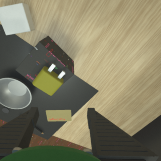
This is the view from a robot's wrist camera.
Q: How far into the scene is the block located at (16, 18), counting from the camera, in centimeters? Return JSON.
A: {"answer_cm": 20.4}
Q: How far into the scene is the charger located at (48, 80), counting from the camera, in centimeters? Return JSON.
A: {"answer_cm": 19.5}
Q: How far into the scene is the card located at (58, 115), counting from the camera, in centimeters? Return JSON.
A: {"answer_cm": 37.7}
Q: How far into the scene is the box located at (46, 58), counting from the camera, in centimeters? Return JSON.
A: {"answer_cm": 19.7}
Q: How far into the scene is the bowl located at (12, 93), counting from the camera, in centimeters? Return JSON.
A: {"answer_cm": 31.8}
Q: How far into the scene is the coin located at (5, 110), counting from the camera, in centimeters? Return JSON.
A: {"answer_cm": 35.1}
